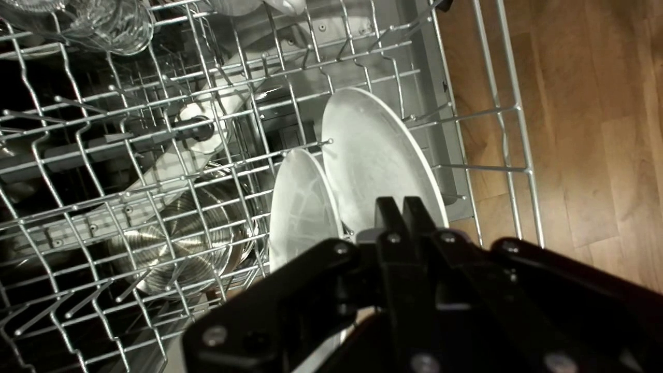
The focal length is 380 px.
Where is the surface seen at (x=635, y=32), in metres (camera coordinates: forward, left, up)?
(1.103, -0.874, 0.448)

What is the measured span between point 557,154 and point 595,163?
0.13m

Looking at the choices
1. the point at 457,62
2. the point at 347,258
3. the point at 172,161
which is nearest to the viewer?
the point at 347,258

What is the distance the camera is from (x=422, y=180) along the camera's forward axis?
25.9 cm

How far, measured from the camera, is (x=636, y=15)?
43.24 inches

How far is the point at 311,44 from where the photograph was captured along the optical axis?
0.45m

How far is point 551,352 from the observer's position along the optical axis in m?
0.07

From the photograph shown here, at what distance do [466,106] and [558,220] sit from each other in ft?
1.47

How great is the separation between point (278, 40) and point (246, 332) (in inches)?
15.76

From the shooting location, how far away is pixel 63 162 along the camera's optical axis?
37.1 centimetres

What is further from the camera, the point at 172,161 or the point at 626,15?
the point at 626,15

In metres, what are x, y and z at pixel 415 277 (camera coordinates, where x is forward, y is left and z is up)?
(0.100, -0.021, -0.024)

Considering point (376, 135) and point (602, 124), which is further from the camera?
point (602, 124)

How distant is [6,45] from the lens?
1.291 ft

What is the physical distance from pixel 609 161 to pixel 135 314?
129.1 centimetres

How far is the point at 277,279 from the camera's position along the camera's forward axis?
0.349 feet

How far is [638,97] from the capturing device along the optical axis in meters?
1.12

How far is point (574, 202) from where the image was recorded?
1138 mm

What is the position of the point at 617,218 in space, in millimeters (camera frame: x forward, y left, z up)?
(1159, -864, -94)

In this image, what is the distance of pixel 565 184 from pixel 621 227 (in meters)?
0.24

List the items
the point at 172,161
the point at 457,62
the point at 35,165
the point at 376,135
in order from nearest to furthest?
the point at 376,135
the point at 35,165
the point at 172,161
the point at 457,62

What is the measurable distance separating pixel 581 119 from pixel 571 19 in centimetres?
28.5
